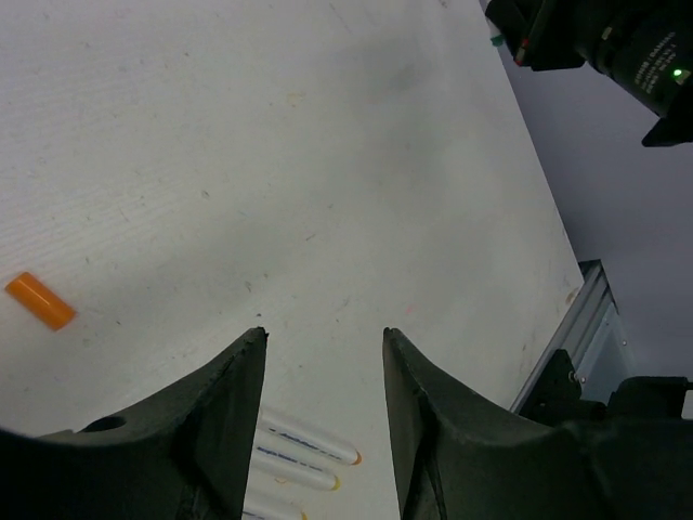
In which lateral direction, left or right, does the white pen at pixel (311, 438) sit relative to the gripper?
Left.
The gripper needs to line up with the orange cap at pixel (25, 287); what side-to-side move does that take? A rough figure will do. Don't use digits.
Left: fifteen centimetres.
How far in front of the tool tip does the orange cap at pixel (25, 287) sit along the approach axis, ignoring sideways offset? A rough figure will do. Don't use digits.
Five centimetres.
